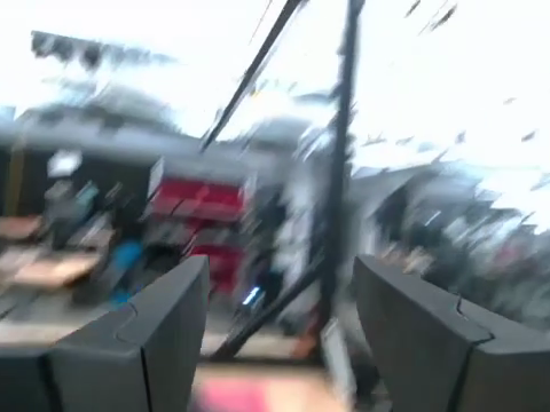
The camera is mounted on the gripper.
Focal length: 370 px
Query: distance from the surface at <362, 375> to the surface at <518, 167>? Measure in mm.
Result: The distance is about 3434 millimeters.
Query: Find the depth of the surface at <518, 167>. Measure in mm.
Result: 3488 millimeters, roughly.
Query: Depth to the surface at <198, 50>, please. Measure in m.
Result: Around 3.584 meters.
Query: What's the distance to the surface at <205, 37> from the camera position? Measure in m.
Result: Roughly 3.537 meters from the viewpoint.
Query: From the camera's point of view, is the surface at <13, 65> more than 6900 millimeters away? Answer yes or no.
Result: no
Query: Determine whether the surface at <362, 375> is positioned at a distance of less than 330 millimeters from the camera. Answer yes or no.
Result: no
